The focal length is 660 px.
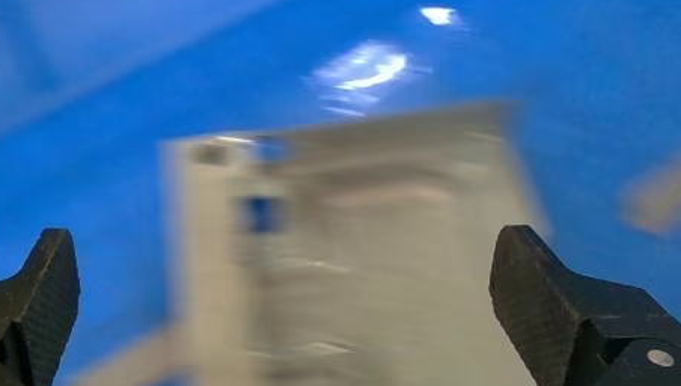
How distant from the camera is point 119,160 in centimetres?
26.6

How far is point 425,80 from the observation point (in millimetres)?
296

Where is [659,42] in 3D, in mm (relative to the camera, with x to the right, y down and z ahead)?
(136, -65, 310)

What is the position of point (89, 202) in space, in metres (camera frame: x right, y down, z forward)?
(-0.102, 0.004, 0.255)

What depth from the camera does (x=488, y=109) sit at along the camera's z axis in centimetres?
28.8

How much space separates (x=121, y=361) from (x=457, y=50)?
195mm

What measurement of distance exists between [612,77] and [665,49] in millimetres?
29

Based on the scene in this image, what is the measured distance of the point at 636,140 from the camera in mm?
282

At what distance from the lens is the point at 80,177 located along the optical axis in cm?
26.1

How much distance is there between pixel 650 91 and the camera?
11.66 inches

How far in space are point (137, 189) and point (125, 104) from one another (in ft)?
0.15

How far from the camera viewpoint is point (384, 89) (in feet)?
0.96

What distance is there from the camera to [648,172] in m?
0.27

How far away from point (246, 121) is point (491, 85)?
0.11m

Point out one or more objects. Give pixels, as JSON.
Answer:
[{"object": "blurred plate", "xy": [348, 302]}]
